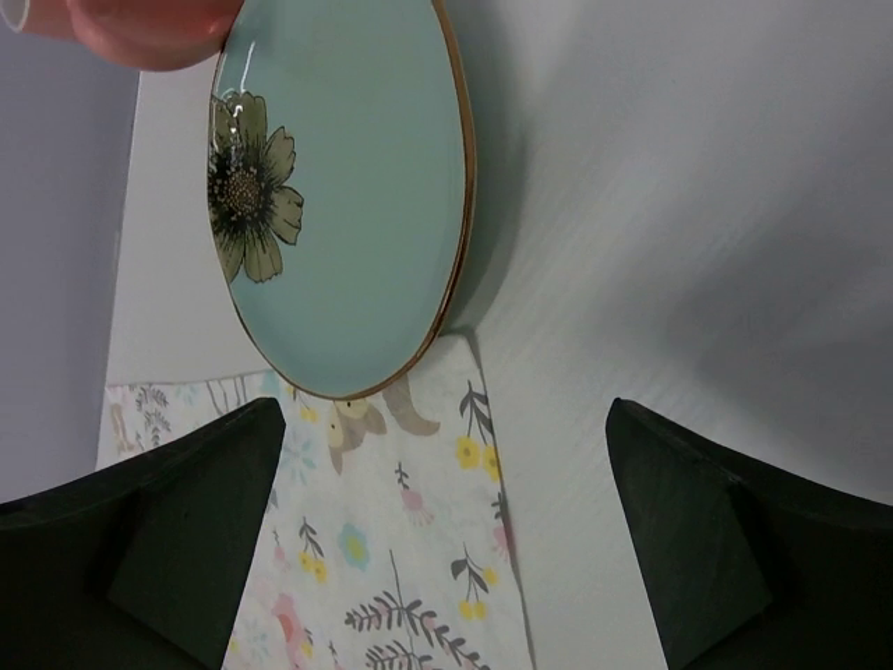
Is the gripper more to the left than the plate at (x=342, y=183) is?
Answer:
no
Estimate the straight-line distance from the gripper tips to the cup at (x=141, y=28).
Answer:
roughly 8.7 inches
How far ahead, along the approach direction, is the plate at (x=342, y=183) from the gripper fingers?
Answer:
roughly 5.5 inches
